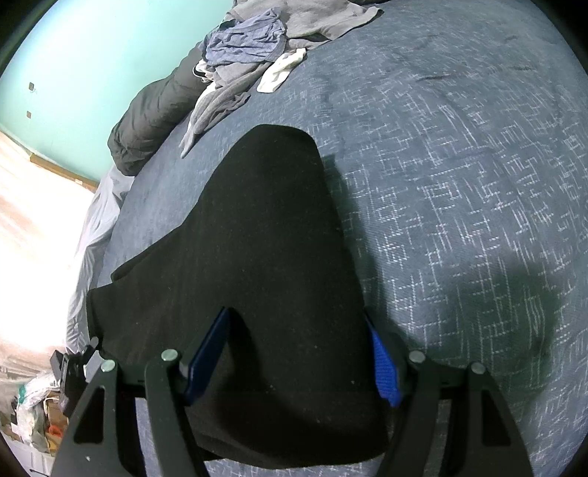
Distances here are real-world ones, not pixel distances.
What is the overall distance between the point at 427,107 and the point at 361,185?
0.099 meters

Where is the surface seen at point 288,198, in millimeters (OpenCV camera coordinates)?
(-3, -23, 127)

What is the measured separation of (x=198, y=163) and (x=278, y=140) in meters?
0.280

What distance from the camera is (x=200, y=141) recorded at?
433 millimetres

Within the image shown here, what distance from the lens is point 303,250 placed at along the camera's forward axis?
0.112m

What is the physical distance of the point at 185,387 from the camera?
0.193 feet

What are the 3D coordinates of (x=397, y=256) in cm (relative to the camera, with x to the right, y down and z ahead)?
(5.8, 1.0, 11.9)

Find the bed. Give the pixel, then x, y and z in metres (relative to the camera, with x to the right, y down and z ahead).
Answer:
(459,164), at (0.106, -0.050, 0.112)

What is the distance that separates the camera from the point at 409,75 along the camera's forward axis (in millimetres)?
170

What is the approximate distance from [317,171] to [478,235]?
106 millimetres

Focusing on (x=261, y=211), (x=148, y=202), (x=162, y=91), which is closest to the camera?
(x=261, y=211)

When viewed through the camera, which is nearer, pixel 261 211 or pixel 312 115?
pixel 261 211

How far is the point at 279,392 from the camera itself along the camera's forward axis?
0.083 meters

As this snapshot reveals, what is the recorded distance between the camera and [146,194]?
58.2cm

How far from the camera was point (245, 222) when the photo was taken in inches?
5.13

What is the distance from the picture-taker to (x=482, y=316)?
78 mm

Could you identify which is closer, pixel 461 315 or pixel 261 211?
pixel 461 315

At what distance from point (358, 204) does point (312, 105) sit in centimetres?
16.4
